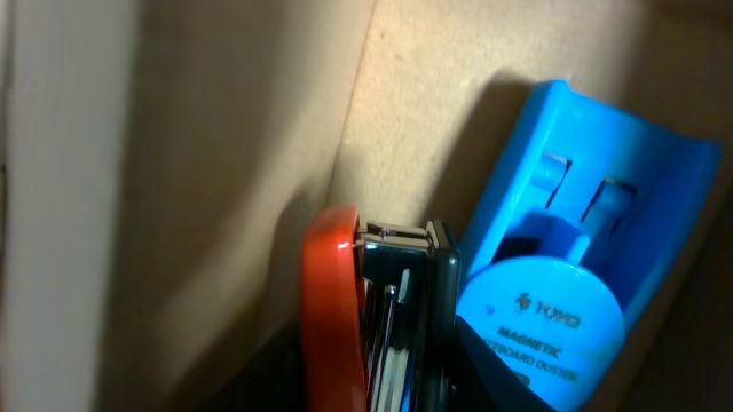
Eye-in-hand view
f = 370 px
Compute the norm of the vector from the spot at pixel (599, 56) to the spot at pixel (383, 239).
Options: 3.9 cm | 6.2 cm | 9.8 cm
9.8 cm

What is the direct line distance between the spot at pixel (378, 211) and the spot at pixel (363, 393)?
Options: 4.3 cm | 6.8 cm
6.8 cm

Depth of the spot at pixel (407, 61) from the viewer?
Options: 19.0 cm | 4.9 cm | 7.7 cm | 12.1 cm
12.1 cm

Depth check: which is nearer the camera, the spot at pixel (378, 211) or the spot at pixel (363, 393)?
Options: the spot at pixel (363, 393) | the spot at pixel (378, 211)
the spot at pixel (363, 393)

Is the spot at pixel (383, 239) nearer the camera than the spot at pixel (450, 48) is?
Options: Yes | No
Yes

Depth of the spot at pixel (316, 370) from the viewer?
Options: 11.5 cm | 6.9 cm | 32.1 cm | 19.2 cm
6.9 cm

